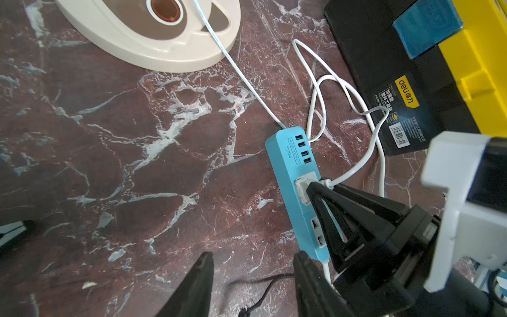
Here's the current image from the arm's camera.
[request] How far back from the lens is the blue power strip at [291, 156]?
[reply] 227 millimeters
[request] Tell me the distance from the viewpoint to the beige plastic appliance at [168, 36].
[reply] 202 millimeters
